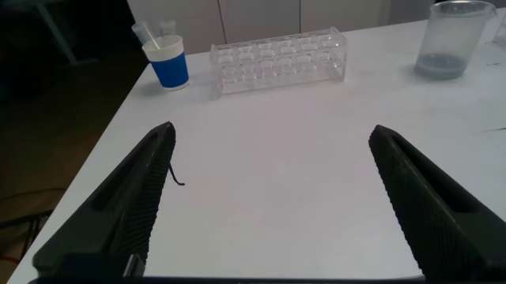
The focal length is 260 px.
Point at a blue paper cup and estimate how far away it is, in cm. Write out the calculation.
Location: (168, 60)
Endpoints: (161, 38), (170, 90)
Span in the image = sqrt((170 - 161)^2 + (90 - 38)^2) = 53 px
True span ≈ 10.0 cm
Depth = focal length * true span / span in the image = 260 * 10.0 / 53 = 49.1 cm
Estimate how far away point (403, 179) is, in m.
0.092
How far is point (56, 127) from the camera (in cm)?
203.8
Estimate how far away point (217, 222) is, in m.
0.282
